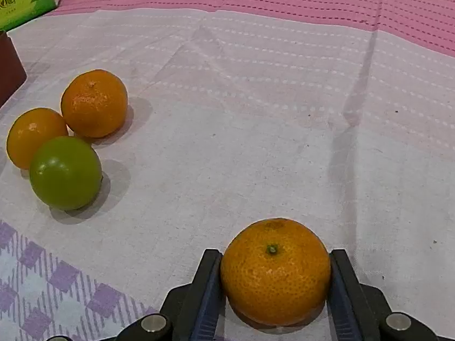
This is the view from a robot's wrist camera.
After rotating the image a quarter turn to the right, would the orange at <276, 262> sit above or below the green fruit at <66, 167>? below
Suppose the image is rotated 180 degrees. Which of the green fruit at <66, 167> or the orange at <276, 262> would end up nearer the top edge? the orange
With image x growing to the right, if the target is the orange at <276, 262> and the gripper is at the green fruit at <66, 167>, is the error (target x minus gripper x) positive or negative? positive
